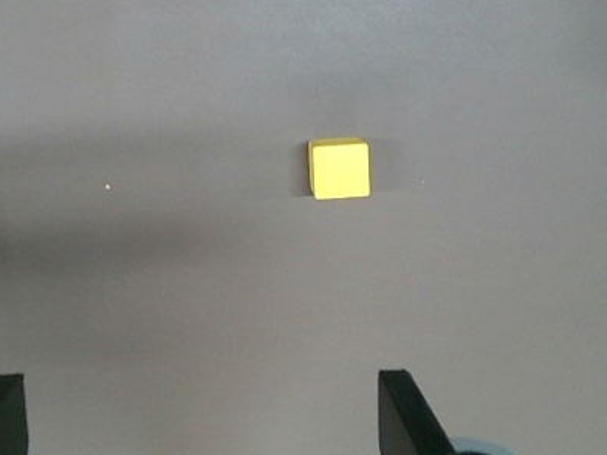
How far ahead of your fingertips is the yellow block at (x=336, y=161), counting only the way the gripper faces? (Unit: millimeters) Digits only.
383
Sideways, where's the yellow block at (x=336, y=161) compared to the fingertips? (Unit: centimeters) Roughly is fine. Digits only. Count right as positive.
10
